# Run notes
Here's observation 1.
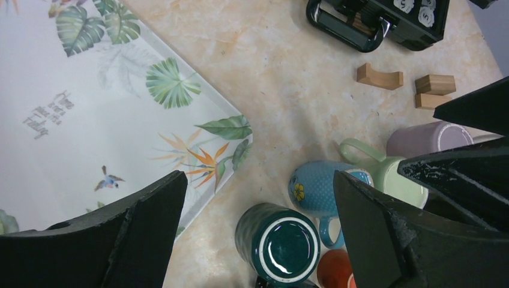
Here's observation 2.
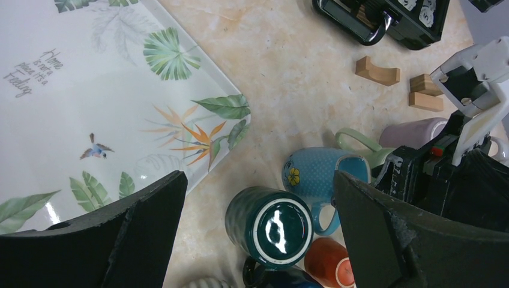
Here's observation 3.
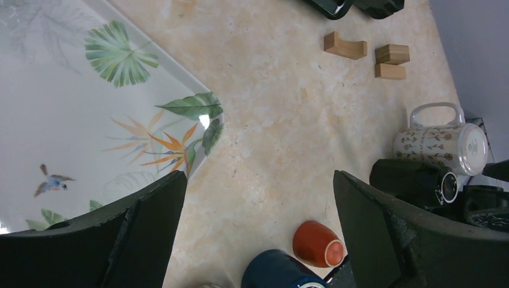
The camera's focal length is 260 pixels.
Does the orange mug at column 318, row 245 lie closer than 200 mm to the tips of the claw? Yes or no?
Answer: No
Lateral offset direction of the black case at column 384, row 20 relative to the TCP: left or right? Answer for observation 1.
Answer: right
